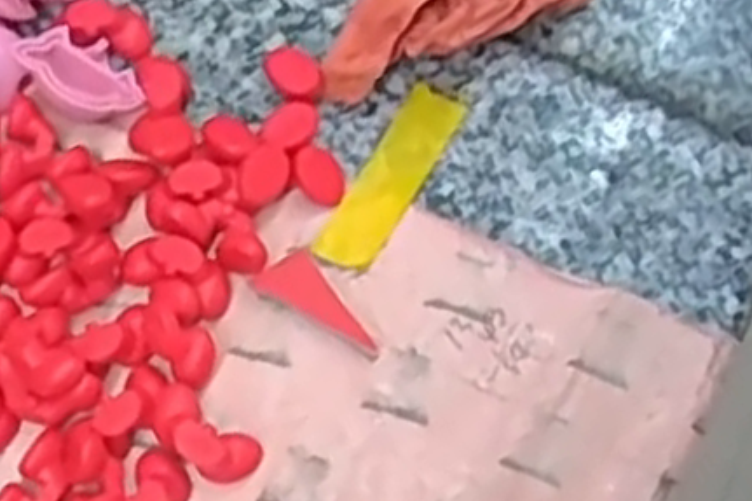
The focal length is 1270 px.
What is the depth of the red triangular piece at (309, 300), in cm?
35.5
